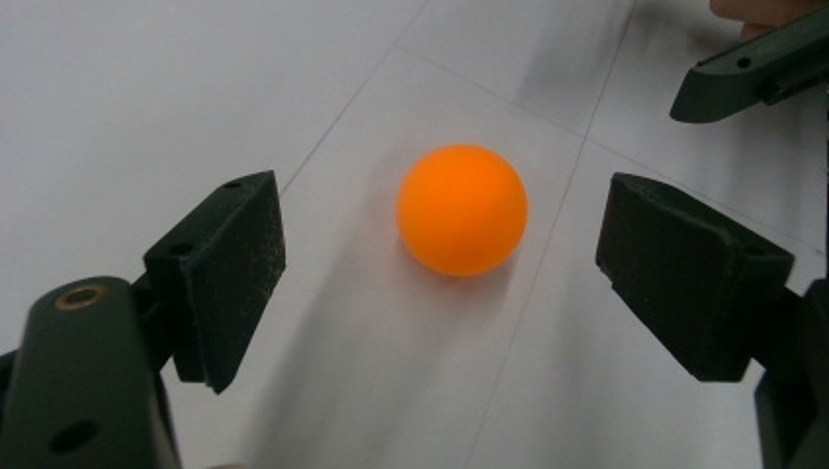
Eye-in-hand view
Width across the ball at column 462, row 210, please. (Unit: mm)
38 mm
